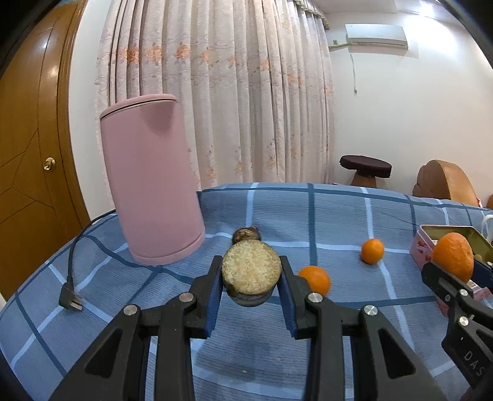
Locate the tall matte pink cylinder in 3D relative to the camera. Output x, y, z in centimeters, where the axes are x right, y up, z backward.
Answer:
(-11.9, 3.7, -21.1)
